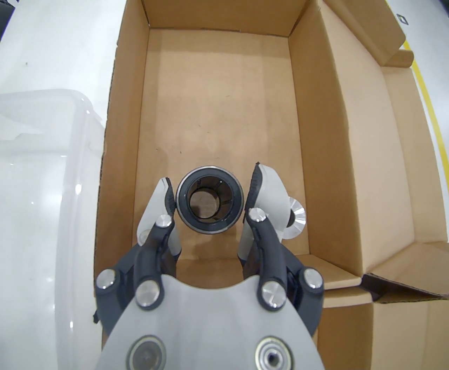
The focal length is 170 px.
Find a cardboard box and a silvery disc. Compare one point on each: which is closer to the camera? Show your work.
Cardboard box: at (218, 87), depth ≈ 21.7 cm
Silvery disc: at (297, 217), depth ≈ 14.8 cm
Comparison: 14.8 < 21.7
Answer: silvery disc
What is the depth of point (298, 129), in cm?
21.7
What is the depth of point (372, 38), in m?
0.23
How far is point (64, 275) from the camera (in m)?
0.09
